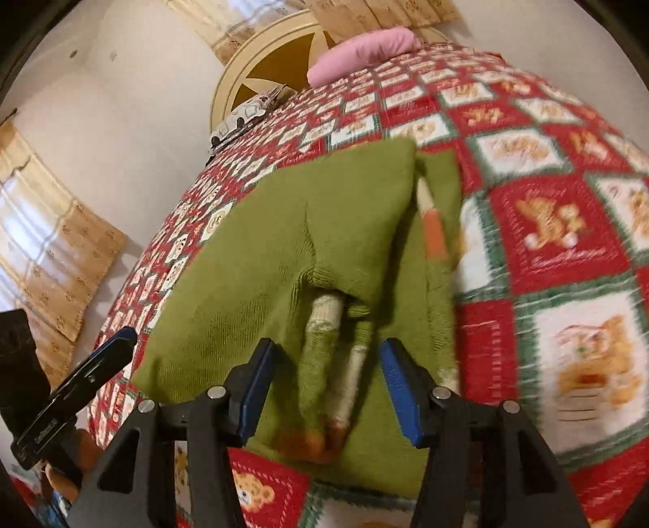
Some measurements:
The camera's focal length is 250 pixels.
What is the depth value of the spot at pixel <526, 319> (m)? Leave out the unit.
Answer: 0.093
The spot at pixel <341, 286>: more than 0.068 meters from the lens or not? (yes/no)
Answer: Yes.
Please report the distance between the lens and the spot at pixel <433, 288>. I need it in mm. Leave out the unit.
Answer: 119
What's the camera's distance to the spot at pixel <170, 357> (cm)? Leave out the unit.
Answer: 12.1
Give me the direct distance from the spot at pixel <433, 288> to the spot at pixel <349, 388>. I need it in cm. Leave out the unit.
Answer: 6.5
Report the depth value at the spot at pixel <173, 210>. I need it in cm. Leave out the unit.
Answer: 105.4
